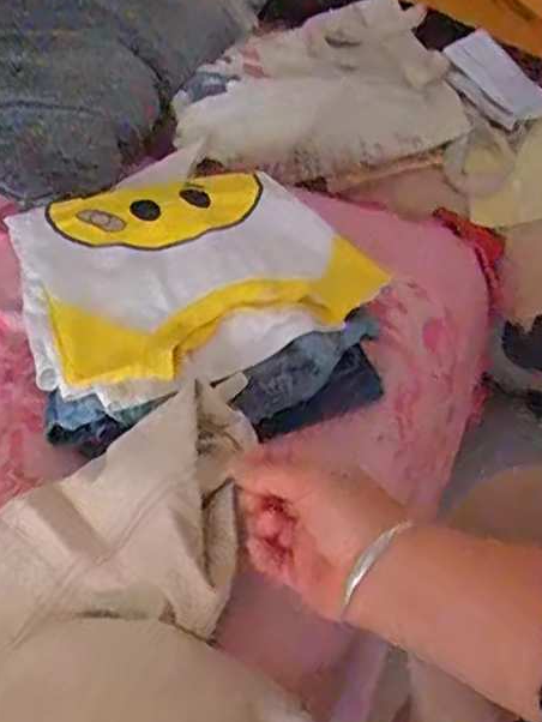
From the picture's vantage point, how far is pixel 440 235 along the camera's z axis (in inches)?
33.31

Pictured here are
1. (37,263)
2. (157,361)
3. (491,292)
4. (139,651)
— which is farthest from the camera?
(491,292)

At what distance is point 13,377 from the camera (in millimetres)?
657

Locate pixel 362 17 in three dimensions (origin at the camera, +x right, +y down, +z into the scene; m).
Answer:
(0.123, -0.460, 0.999)

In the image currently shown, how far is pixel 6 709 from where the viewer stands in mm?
440

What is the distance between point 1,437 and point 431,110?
1.939 ft

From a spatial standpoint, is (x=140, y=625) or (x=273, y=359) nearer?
(x=140, y=625)

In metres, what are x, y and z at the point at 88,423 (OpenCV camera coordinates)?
(-0.128, 0.044, 0.547)

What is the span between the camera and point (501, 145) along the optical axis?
851mm

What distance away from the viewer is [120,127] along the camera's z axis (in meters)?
0.899

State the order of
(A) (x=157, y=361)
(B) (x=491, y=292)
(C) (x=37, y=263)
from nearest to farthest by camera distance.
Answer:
(A) (x=157, y=361) → (C) (x=37, y=263) → (B) (x=491, y=292)

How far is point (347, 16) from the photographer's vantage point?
1.014 metres

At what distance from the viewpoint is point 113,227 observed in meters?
0.643

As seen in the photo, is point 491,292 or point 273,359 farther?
point 491,292

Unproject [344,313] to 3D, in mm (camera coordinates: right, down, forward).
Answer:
(57, -37, 585)

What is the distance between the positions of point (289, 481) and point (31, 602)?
17.5 cm

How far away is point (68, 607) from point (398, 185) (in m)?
0.585

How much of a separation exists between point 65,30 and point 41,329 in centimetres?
46.3

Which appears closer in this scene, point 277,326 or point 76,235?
point 277,326

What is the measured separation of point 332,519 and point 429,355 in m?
0.322

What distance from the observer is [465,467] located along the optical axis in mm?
1015

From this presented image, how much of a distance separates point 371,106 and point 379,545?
61.5 cm

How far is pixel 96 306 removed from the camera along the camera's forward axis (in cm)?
57.6
